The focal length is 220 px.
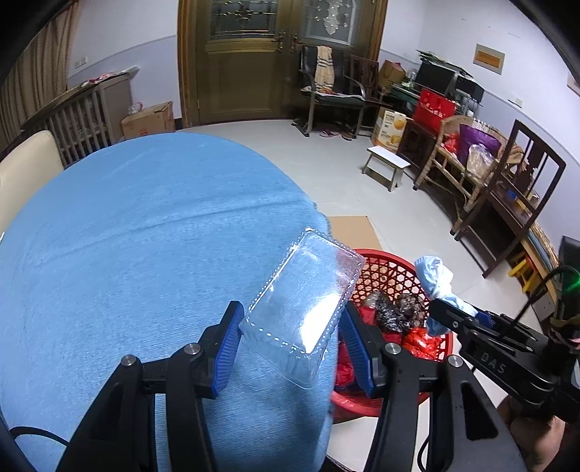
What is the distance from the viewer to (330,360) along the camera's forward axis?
0.177 meters

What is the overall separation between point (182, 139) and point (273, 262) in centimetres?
41.7

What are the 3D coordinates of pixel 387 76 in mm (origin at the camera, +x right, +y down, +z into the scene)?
(1122, -1970, 1778)

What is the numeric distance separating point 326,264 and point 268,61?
255.4 cm

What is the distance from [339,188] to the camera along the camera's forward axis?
1.419 m

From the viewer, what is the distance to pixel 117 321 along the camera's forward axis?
0.173 metres

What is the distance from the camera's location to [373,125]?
2.234 metres

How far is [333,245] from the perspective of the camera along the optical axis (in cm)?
12.7

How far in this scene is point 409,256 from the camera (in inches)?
42.77

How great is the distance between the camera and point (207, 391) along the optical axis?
0.198 ft

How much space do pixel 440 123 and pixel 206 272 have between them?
5.795ft

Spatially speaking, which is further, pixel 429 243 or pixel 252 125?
pixel 252 125

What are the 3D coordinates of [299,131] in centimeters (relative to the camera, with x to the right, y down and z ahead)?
(10.5, -118.8, 203.6)

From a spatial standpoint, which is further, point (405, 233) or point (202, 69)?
point (202, 69)

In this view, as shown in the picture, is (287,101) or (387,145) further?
(287,101)

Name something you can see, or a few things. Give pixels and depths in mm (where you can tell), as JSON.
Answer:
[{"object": "cardboard box", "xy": [149, 118], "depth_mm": 1445}, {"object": "blue cloth", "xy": [145, 254], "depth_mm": 230}, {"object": "clear plastic clamshell tray", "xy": [305, 298]}, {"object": "black chair", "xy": [332, 94], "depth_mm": 1639}, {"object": "wicker seat", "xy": [454, 162], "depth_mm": 1130}, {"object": "small white stool", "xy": [386, 165], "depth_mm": 1408}]

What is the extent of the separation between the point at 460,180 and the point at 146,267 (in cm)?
172.1

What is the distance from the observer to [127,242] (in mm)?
239
